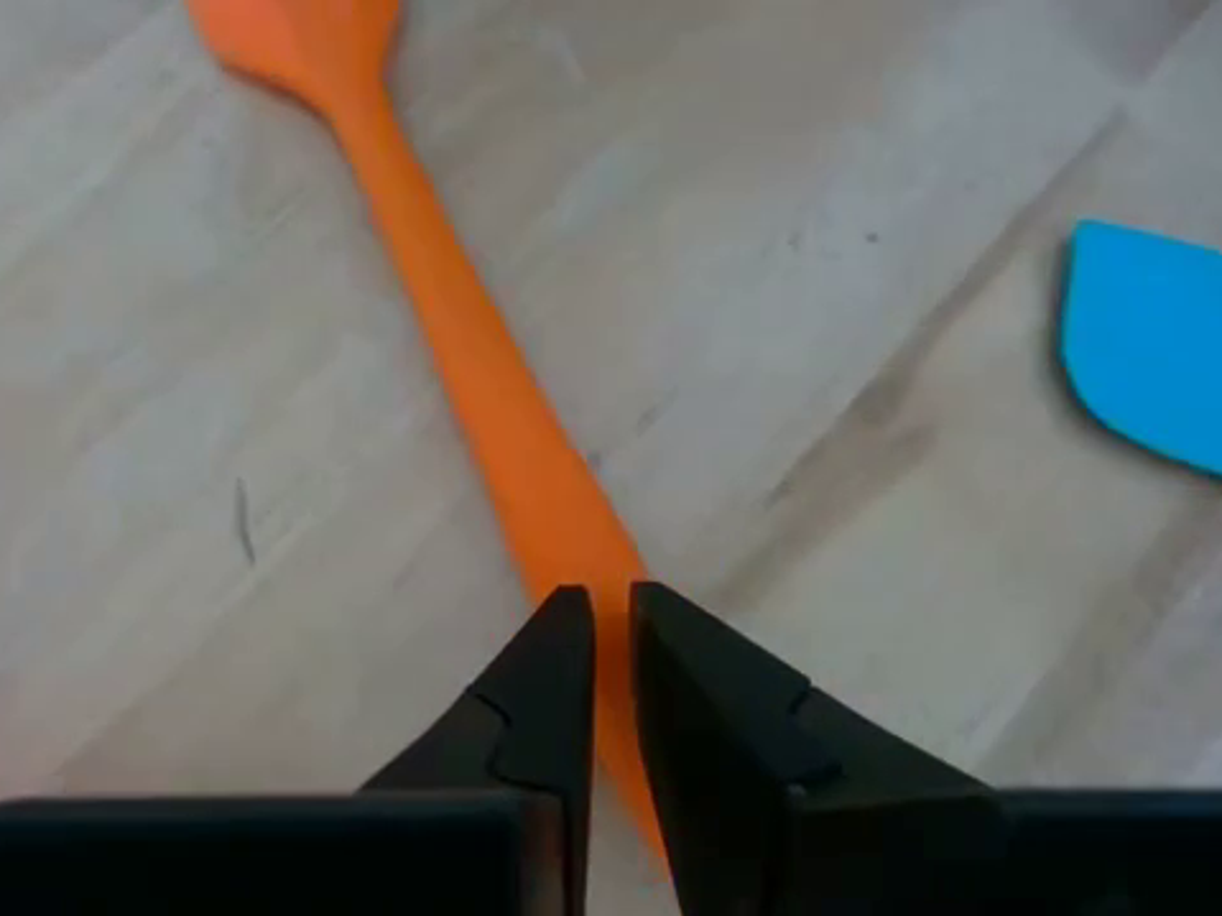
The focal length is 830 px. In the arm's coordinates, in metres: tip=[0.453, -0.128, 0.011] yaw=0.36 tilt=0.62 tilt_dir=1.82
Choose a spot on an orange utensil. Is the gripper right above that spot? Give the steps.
Orange utensil: pixel (307, 47)
Going straight down, the gripper lands at: (582, 622)
Gap right in the image ≈ -0.045 m
Gap up in the image ≈ 0.098 m
Image right, in the arm's axes = (cos(yaw), sin(yaw)) = (cos(0.36), sin(0.36)) = (0.936, 0.352)
Image up, in the arm's axes = (-sin(yaw), cos(yaw)) = (-0.352, 0.936)
Move = gap right · image right + gap up · image up = -0.045 · (0.936, 0.352) + 0.098 · (-0.352, 0.936) = (-0.077, 0.076) m
Goal = tip + move = (0.453, -0.128) + (-0.077, 0.076) = (0.376, -0.052) m
Length of the move = √((-0.077)² + 0.076²) = 0.108 m
Lined up (within 0.02 m)? 0.108 ≥ 0.02, so no
